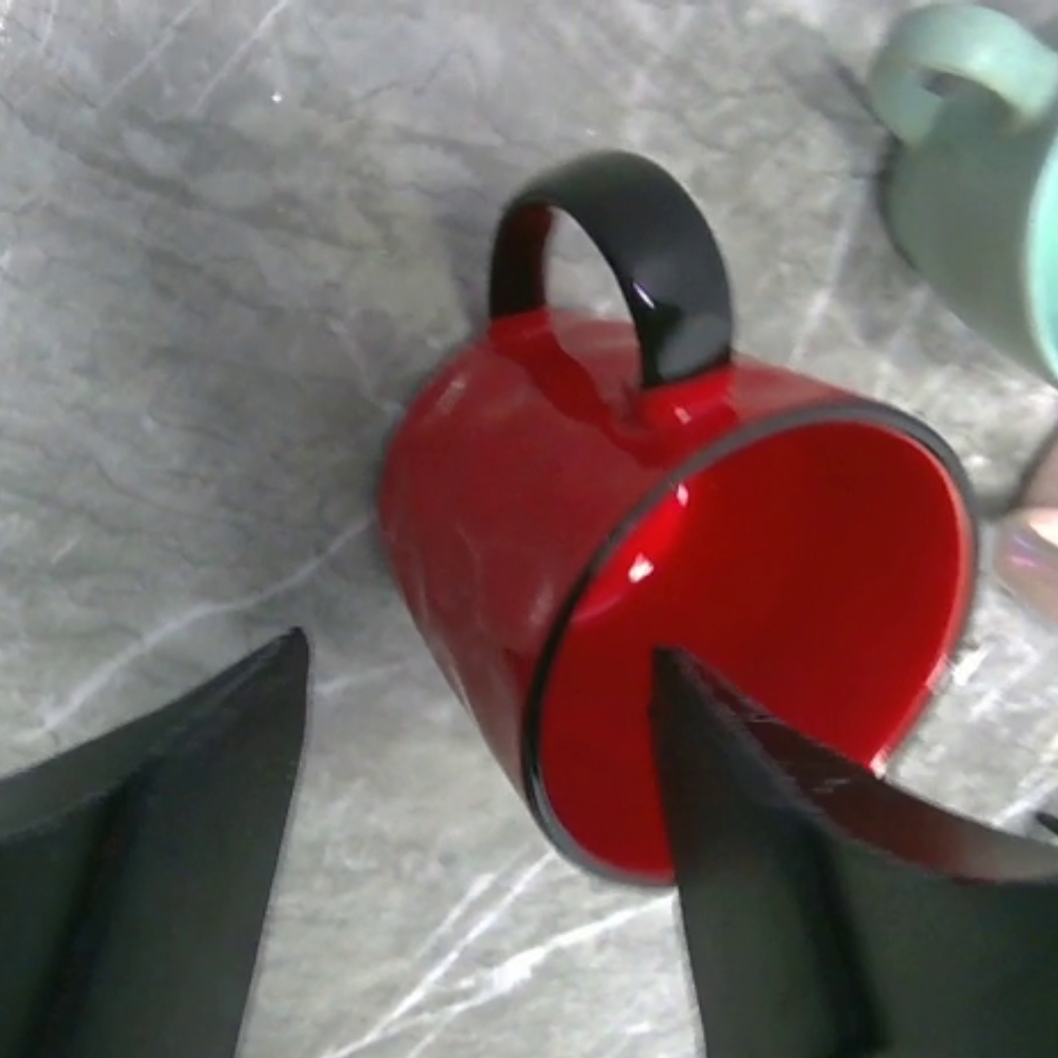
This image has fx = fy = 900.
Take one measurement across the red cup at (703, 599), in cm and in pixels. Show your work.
Physical span ~ 11.2 cm
Edges: (454, 356), (871, 763)
Apparent span = sqrt((871 - 454)**2 + (763 - 356)**2) = 583 px
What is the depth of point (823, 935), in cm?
6.8
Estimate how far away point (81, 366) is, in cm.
15.9
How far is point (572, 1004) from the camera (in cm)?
30.4
